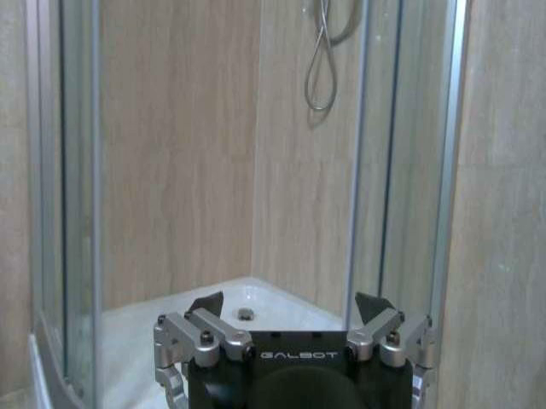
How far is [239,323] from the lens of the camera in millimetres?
972
